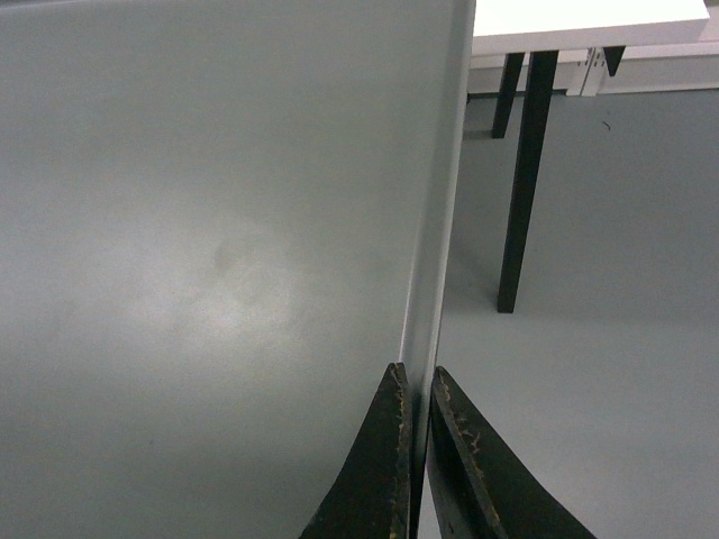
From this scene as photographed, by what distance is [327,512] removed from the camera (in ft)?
0.202

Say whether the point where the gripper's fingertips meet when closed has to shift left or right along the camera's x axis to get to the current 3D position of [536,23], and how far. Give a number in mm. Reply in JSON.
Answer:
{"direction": "right", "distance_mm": 152}

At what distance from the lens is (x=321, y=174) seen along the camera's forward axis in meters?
0.133

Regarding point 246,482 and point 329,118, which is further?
point 329,118

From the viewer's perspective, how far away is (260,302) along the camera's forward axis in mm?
122

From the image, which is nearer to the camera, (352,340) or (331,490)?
(331,490)

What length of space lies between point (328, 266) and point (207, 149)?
57 mm

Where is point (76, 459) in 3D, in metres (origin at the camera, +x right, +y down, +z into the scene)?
(-0.075, 0.047, 0.115)

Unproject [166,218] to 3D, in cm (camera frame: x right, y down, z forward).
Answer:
(-6.0, -1.8, 13.3)

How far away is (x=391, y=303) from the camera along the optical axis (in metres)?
0.116

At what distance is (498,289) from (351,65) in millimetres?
944

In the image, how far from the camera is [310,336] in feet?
0.381

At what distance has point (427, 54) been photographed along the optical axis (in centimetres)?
14.5

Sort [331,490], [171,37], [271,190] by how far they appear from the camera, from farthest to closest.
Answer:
[171,37] → [271,190] → [331,490]

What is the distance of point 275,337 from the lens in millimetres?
118

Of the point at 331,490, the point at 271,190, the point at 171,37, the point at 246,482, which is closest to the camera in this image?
the point at 331,490

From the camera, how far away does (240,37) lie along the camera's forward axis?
6.36 inches

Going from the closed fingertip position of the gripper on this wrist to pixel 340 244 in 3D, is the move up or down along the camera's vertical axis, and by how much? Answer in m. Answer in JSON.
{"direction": "up", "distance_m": 0.033}

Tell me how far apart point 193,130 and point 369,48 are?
0.210 ft

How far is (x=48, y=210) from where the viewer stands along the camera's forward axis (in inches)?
5.74

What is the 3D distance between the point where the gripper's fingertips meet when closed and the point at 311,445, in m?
0.028

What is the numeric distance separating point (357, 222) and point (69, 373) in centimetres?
9.1

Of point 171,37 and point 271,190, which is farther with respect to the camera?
point 171,37

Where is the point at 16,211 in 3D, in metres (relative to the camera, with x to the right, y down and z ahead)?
(-0.119, -0.023, 0.151)

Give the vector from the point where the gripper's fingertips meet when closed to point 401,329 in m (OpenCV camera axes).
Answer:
(-0.001, -0.010, 0.011)

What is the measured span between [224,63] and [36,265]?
9.1cm

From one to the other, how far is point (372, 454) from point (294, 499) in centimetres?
4.0
